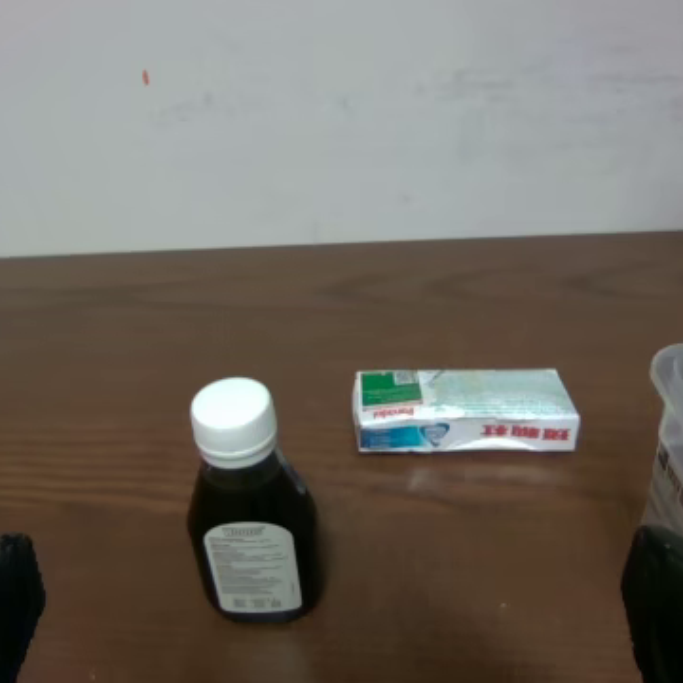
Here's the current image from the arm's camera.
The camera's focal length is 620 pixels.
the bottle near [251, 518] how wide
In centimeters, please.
~4.7 cm
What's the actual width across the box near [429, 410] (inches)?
~1.8 in
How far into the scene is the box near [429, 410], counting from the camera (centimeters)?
~33.5 cm
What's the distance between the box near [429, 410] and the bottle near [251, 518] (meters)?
~0.136 m
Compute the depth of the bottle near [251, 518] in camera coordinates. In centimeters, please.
~23.4 cm
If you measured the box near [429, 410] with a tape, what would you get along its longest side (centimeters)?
~12.0 cm
